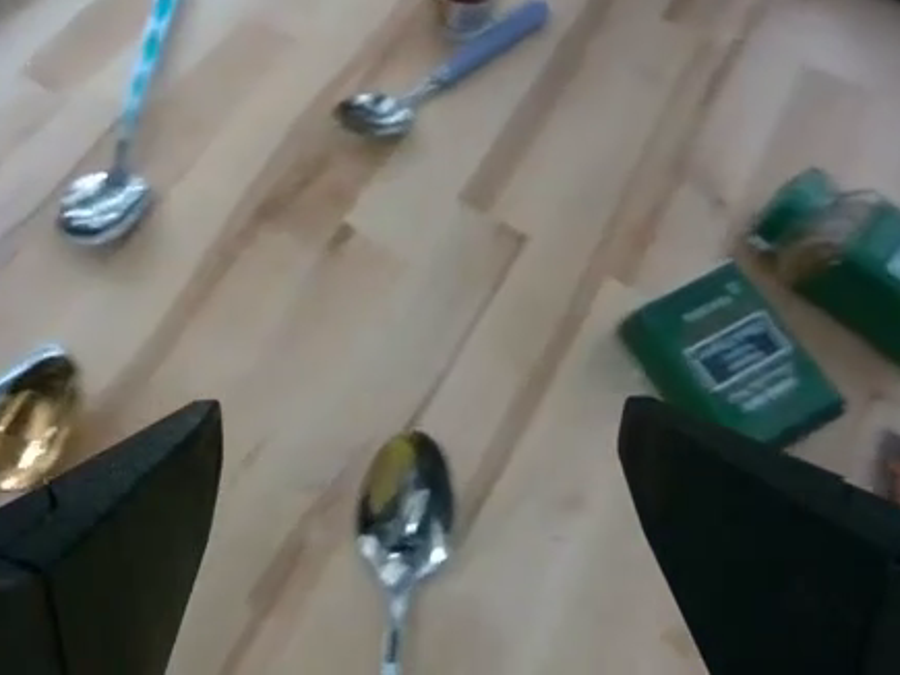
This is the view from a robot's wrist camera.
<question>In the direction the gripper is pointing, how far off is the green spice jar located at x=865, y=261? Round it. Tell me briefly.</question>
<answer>0.19 m.</answer>
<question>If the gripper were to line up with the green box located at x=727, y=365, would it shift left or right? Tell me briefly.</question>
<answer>Should be right.</answer>
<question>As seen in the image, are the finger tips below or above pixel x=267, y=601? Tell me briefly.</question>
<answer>In the image, the finger tips are above pixel x=267, y=601.</answer>
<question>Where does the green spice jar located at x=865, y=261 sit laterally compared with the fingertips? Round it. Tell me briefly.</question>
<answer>0.22 m to the right, approximately.</answer>
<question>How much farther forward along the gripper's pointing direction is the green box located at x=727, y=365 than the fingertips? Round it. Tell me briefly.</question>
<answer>Roughly 0.17 m ahead of the tips.</answer>
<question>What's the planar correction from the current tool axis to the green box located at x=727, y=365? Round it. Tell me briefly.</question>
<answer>You'd move 0.15 m to the right and 0.07 m down.</answer>
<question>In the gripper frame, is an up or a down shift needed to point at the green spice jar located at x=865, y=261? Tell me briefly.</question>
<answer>It's down in the gripper's frame.</answer>
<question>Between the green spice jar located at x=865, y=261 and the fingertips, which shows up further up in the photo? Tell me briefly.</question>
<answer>In the photo, the green spice jar located at x=865, y=261 appears further up.</answer>
